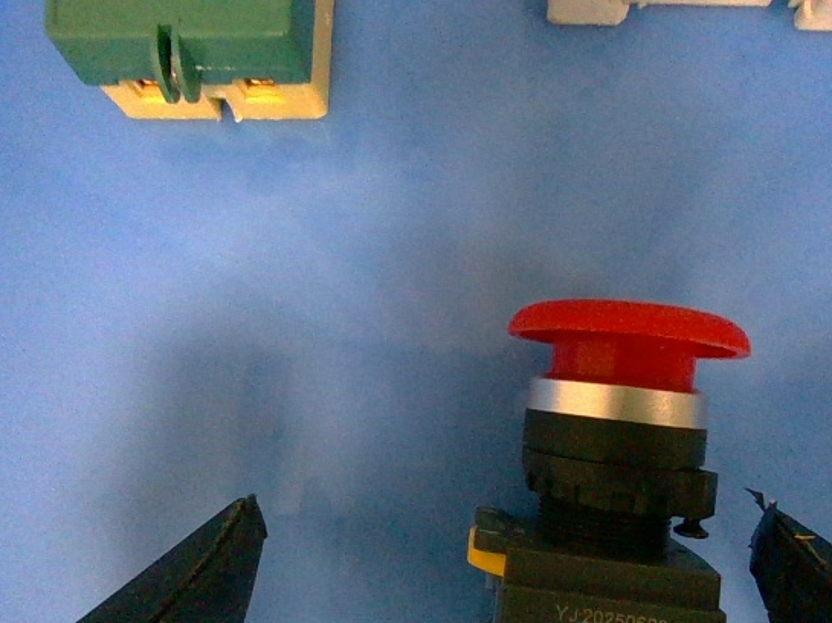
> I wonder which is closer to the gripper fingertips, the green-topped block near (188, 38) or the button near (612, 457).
button
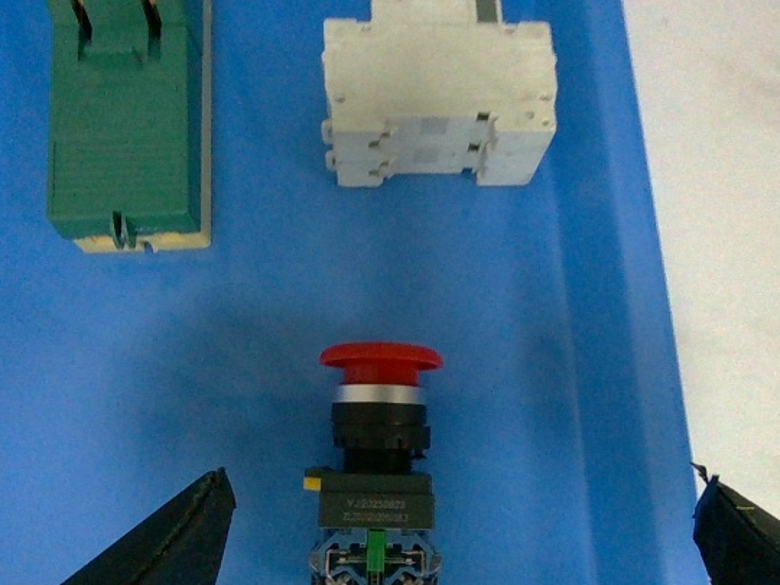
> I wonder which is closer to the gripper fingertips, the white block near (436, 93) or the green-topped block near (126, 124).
white block
